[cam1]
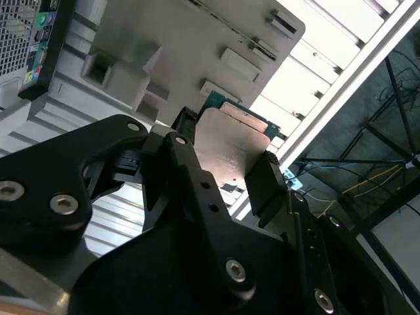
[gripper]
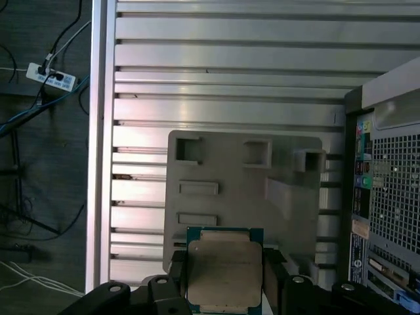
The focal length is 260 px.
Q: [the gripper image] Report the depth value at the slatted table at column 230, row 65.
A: About 15 in
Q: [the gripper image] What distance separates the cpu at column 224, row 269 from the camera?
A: About 6 in
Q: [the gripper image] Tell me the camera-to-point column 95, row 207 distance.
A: About 15 in
